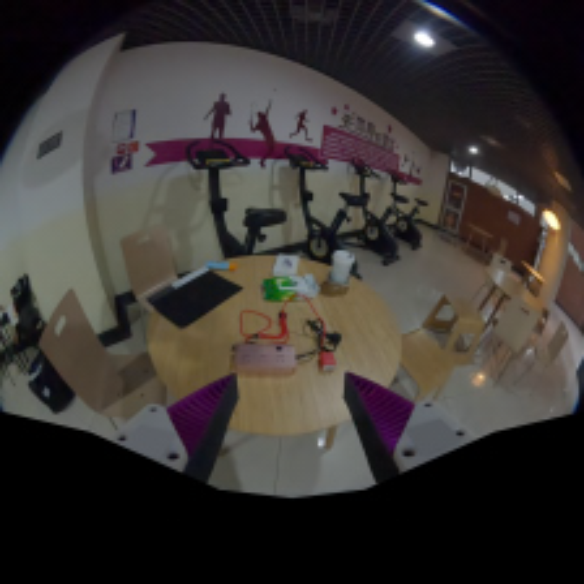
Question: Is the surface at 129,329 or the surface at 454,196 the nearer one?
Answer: The nearer one is the surface at 129,329.

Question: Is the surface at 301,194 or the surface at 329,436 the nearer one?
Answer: The nearer one is the surface at 329,436.

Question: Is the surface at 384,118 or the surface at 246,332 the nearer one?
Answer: The nearer one is the surface at 246,332.

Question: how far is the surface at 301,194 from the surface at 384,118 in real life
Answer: I'd say 2.79 metres.

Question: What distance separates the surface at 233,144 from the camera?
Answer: About 1.88 metres.

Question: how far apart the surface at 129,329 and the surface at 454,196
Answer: Roughly 8.20 metres.

